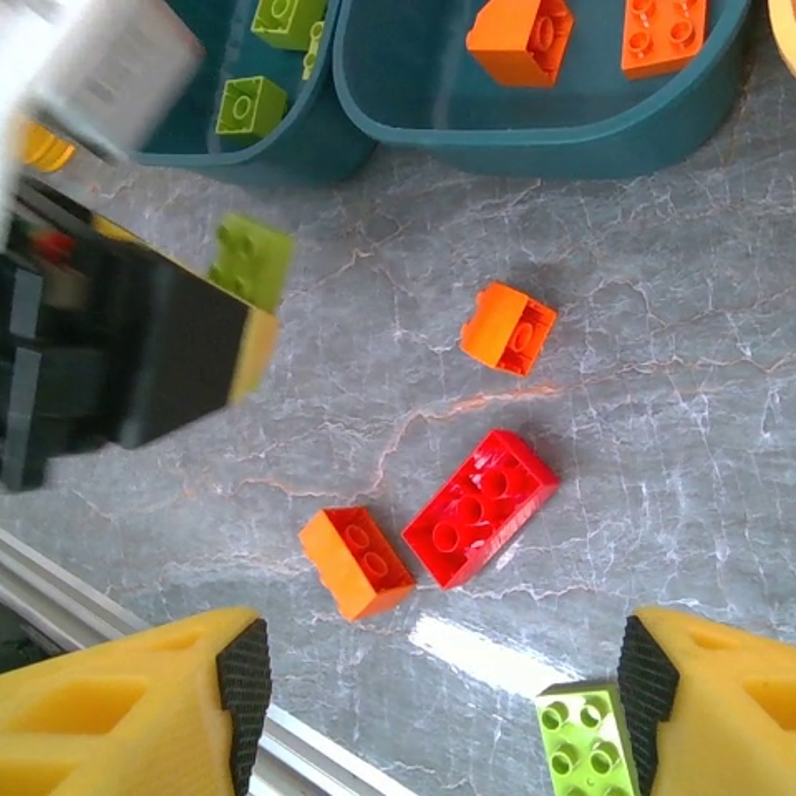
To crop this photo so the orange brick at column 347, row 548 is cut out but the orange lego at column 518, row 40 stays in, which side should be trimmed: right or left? Left
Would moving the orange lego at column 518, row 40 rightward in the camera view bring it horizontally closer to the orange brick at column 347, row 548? No
